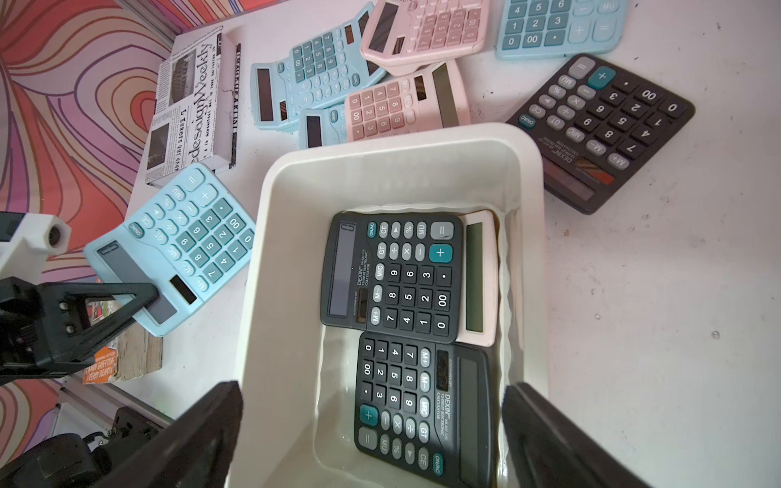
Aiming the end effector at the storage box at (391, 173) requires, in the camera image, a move up.
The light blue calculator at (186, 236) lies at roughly 29 centimeters from the camera.
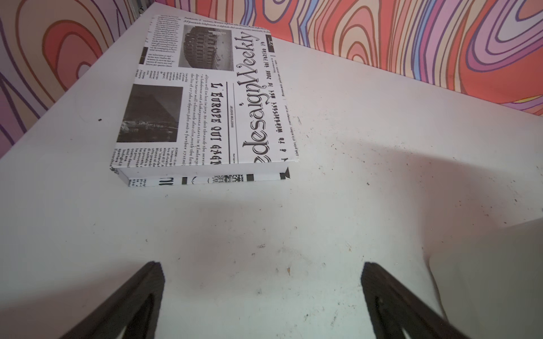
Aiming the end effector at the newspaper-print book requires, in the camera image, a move up.
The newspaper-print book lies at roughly 23 centimeters from the camera.
